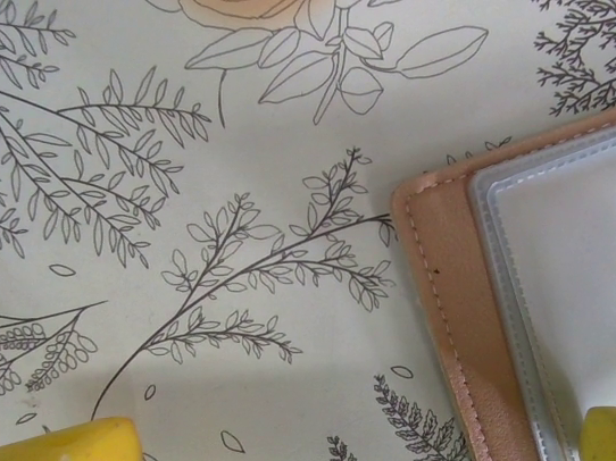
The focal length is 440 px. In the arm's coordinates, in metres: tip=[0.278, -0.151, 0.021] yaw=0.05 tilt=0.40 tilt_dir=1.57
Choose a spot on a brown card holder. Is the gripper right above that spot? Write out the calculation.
Brown card holder: at (431, 204)
Spot straight below the gripper: (358, 420)
Offset right in the image ≈ 0.016 m
Offset up in the image ≈ 0.049 m
Image right, in the arm's axes = (cos(yaw), sin(yaw)) = (cos(0.05), sin(0.05)) = (0.999, 0.050)
Image up, in the arm's axes = (-sin(yaw), cos(yaw)) = (-0.050, 0.999)
Move = offset right × image right + offset up × image up = 0.016 × (0.999, 0.050) + 0.049 × (-0.050, 0.999) = (0.014, 0.050) m
Goal = tip + move = (0.278, -0.151) + (0.014, 0.050) = (0.292, -0.101) m
Distance to move = √(0.014² + 0.050²) = 0.052 m
Lined up (within 0.02 m)? 0.052 ≥ 0.02, so no
